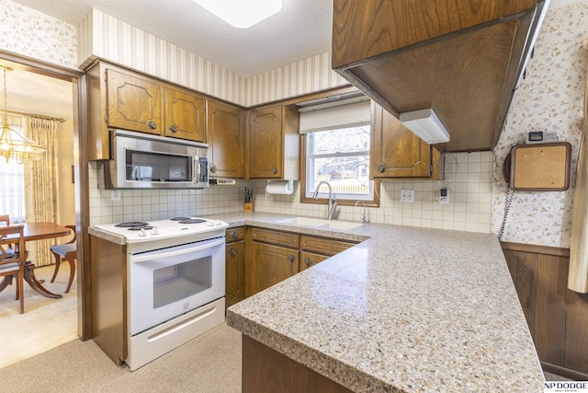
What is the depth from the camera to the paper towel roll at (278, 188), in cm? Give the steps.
Edges: (265, 187), (294, 187)
Physical span parallel to the image plane: about 31.5 cm
Span in the image = 294 - 265 = 29 px
Focal length: about 260 px
Depth = focal length * physical span / span in the image = 260 * 31.5 / 29 = 282.4 cm
